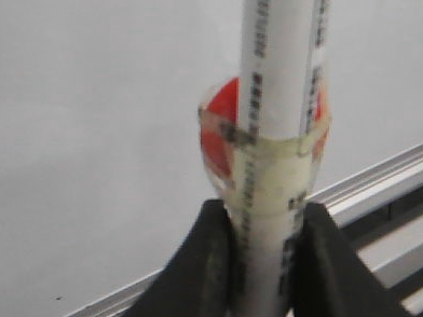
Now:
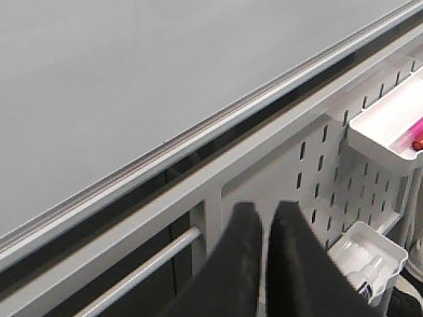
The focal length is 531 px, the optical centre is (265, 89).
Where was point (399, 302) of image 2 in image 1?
out of view
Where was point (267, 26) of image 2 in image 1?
out of view
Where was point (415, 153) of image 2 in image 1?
out of view
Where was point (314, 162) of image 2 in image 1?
out of view
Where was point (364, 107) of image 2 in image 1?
out of view
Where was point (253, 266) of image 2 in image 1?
on the gripper
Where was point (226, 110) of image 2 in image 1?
out of view
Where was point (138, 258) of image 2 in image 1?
[421, 279]
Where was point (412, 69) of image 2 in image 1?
out of view
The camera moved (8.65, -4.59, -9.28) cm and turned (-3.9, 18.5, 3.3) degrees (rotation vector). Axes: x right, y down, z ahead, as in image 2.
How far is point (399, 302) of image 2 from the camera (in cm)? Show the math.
In image 1: out of view, so can't triangulate
Depth by eye ≈ 121.0 cm
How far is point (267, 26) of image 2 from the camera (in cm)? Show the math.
In image 1: out of view, so can't triangulate
Depth by eye ≈ 40.1 cm
